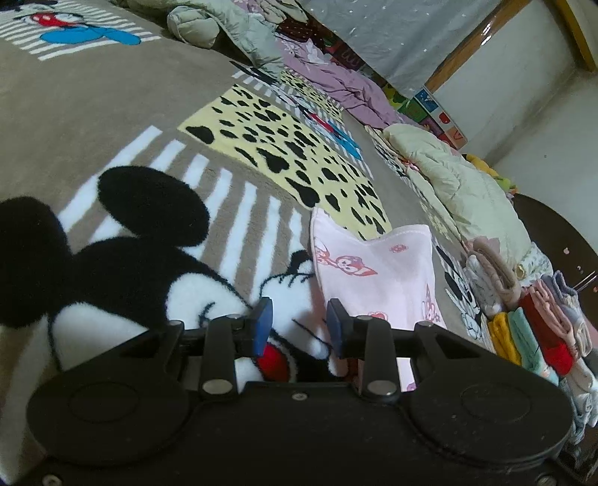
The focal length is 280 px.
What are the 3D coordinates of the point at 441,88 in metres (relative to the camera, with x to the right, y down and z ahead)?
(0.879, -0.938, 1.380)

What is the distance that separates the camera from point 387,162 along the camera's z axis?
853 mm

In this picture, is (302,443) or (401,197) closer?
(302,443)

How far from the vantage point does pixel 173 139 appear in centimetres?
19.9

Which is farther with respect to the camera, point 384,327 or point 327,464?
point 384,327

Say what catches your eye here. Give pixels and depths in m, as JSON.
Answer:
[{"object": "cartoon blanket", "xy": [112, 112], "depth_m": 0.167}]

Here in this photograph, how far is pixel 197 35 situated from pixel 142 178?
451mm

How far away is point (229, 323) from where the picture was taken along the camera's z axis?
0.320 feet

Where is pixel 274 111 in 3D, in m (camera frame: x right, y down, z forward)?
(-0.042, -0.208, 0.418)

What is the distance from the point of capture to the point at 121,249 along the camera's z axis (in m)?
0.116

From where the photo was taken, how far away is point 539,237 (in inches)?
41.52

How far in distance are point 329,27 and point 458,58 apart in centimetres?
82.1

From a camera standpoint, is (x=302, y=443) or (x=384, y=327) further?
(x=384, y=327)

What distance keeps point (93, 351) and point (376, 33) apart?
1.656 meters

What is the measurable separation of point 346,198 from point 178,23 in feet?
1.469

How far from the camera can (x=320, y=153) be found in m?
0.411

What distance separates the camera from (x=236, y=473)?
0.115 ft

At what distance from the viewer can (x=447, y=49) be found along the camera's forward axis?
1.164 metres
